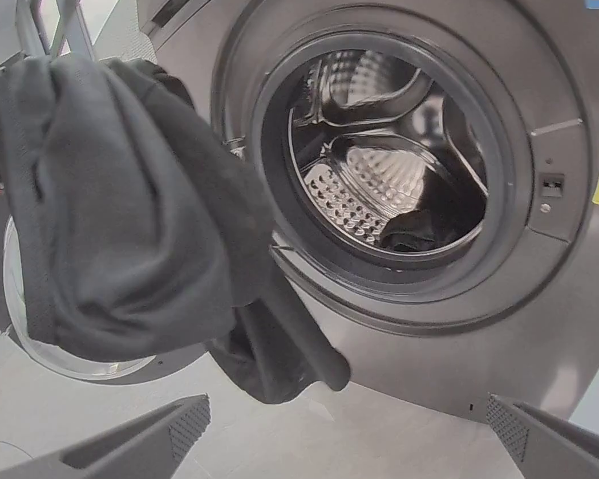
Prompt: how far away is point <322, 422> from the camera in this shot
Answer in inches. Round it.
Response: Looks like 22 in.

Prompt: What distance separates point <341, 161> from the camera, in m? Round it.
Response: It's about 0.67 m away.

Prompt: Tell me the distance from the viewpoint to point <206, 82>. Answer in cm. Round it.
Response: Its depth is about 37 cm.

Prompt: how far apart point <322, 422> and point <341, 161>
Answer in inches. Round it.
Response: roughly 23 in

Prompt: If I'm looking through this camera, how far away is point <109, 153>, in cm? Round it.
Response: About 13 cm from the camera.

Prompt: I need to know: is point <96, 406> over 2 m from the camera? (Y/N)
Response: N

